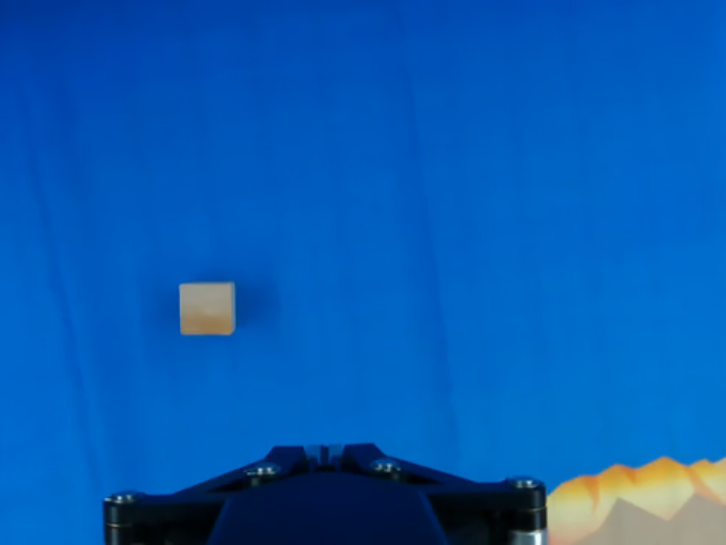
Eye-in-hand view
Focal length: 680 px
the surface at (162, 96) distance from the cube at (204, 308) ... 137 millimeters
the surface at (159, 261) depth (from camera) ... 431 millimeters
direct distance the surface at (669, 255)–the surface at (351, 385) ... 226 millimeters
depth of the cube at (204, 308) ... 406 millimeters
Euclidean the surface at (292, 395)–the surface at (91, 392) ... 129 millimeters
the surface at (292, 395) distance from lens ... 444 millimeters
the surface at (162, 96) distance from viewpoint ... 426 millimeters
